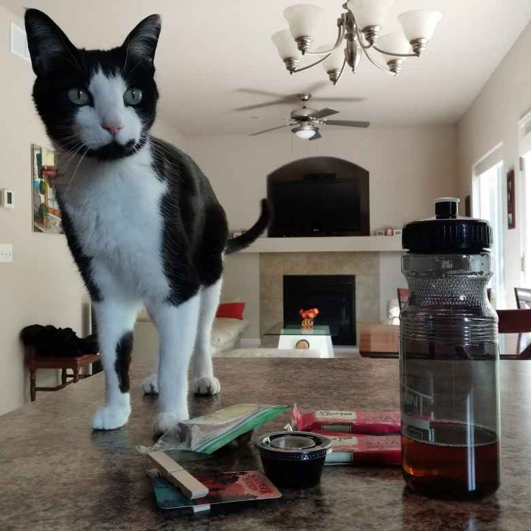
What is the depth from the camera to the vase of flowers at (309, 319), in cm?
471.9
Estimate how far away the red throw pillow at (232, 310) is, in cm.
586.3
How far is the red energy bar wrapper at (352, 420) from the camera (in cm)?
63.1
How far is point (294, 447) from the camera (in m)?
0.51
